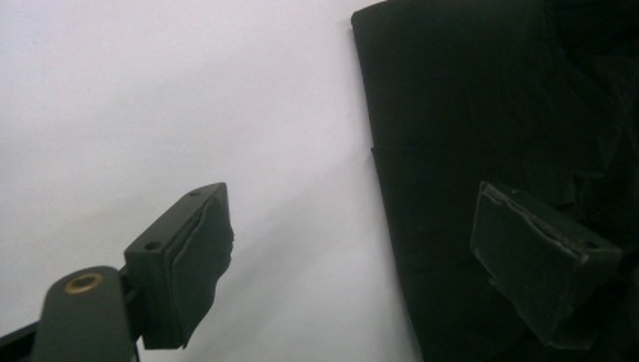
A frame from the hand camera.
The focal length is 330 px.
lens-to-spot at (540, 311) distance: 7.1 cm
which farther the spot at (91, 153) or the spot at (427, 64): The spot at (427, 64)
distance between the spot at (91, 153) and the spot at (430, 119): 16.3 cm
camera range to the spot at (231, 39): 18.5 cm
